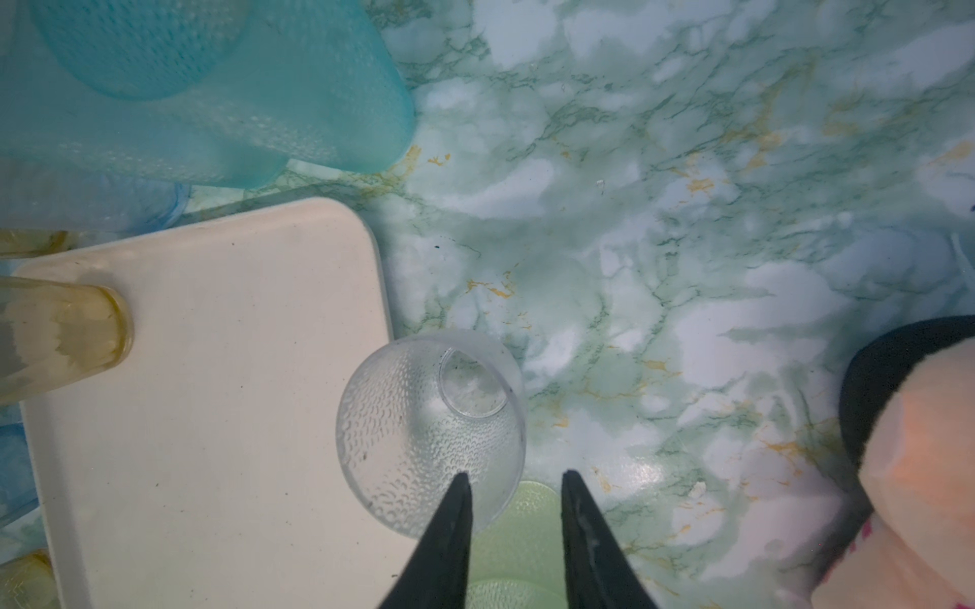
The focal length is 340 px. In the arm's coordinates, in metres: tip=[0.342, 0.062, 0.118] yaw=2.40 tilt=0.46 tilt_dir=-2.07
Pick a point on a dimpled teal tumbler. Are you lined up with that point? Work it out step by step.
Dimpled teal tumbler: at (194, 92)
Going straight down, the gripper lands at: (531, 382)
Gap right in the image ≈ -0.086 m
Gap up in the image ≈ 0.103 m
Image right, in the arm's axes = (cos(yaw), sin(yaw)) = (cos(2.40), sin(2.40)) = (-0.737, 0.675)
Image up, in the arm's axes = (-sin(yaw), cos(yaw)) = (-0.675, -0.737)
Move = gap right × image right + gap up × image up = -0.086 × (-0.737, 0.675) + 0.103 × (-0.675, -0.737) = (-0.006, -0.134) m
New position = tip + move = (0.342, 0.062) + (-0.006, -0.134) = (0.336, -0.072) m
Length of the move = √((-0.006)² + (-0.134)²) = 0.134 m
Lined up (within 0.02 m)? 0.134 ≥ 0.02, so no
